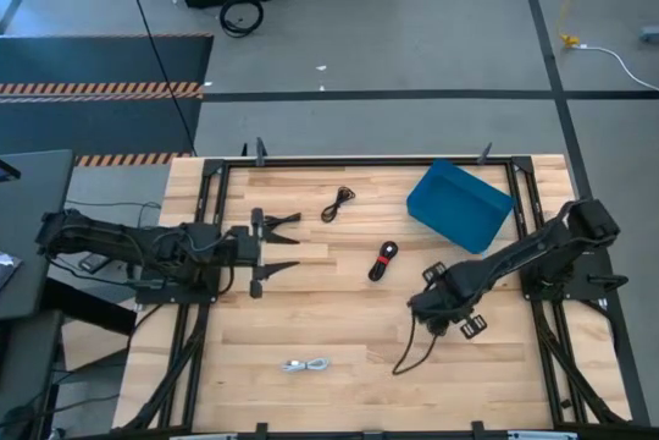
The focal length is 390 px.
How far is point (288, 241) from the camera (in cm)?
80.5
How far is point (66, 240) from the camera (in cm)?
75.3
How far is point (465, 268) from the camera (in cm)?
71.9
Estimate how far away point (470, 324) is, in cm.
85.9
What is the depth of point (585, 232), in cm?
67.7
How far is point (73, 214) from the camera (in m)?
0.74
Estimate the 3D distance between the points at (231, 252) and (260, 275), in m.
0.07
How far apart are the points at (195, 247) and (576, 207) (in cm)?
67.8
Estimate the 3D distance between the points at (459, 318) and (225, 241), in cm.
53.9
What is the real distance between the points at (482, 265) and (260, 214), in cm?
44.2
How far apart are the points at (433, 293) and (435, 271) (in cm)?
12.8
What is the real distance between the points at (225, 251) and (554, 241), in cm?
60.1
